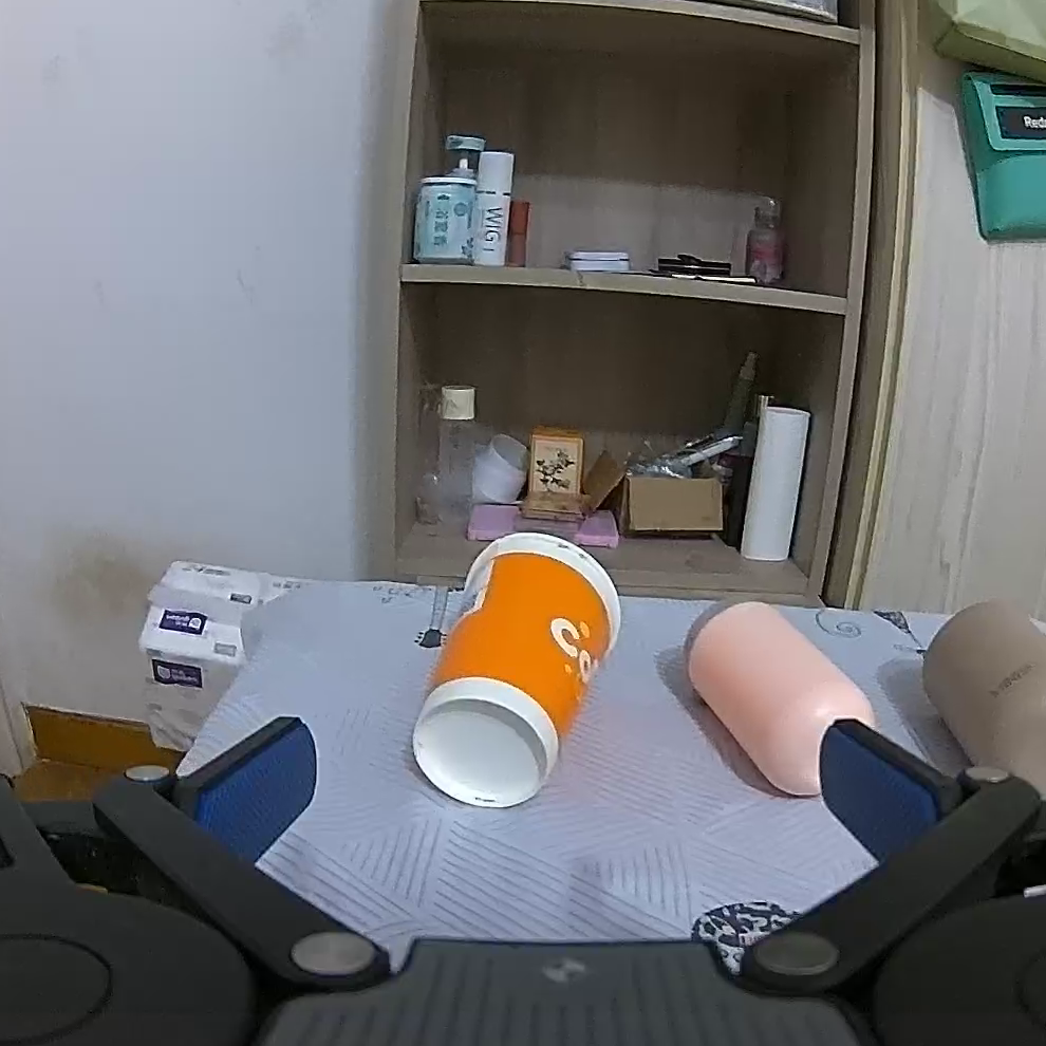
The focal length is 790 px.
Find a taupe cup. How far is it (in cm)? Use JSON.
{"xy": [1015, 698], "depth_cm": 32.0}
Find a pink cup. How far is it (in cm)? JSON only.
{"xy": [778, 698], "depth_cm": 34.0}
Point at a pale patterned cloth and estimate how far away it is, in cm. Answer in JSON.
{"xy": [550, 862], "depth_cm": 29.4}
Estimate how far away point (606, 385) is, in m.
1.04
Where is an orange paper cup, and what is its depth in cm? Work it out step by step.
Position in the image: (519, 672)
Edges: (441, 643), (582, 700)
Apparent size = sqrt((582 - 441)^2 + (700 - 643)^2) = 152 px
Physical size ≈ 6.8 cm
Depth = focal length * physical size / apparent size = 790 * 6.8 / 152 = 35.3 cm
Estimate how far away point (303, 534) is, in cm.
117.0
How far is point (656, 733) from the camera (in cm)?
39.3
